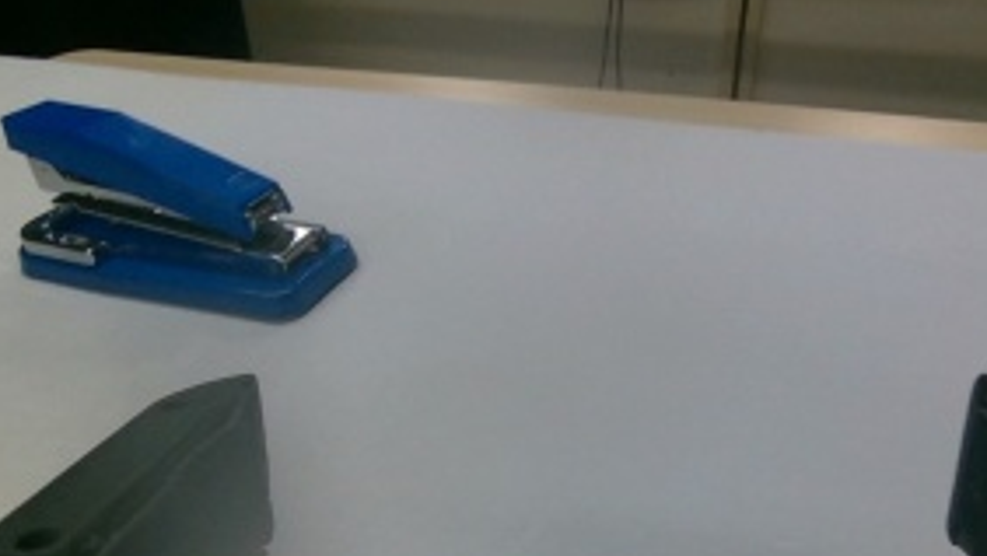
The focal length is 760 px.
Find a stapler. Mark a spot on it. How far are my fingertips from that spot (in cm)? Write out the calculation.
Where the fingertips would meet: pixel (598, 399), depth ≈ 11.2 cm
Stapler: pixel (169, 229), depth ≈ 27.8 cm
Ahead = object depth - fingertip depth = 27.8 - 11.2 = 16.6 cm
Right of the fingertips ≈ -14.4 cm
Down from the fingertips ≈ -5.3 cm
Straight-line distance = √(ahead² + right² + down²) = √(16.6² + (-14.4)² + (-5.3)²) = 22.6 cm
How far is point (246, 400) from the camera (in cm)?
8.7
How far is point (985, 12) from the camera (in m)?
1.252
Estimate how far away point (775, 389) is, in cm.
22.7
